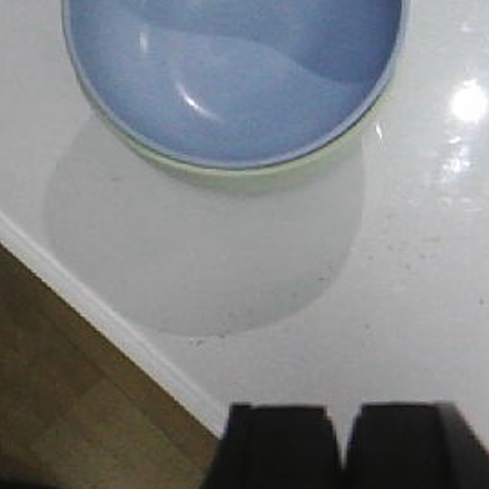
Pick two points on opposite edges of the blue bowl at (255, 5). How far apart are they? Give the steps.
Physical span ≈ 13.4 cm
Endpoints: (64, 5), (404, 5)
Span in pixels = 404 − 64 = 340 px
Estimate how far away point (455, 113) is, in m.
0.419
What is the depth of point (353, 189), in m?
0.402
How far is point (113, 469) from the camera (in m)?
1.052
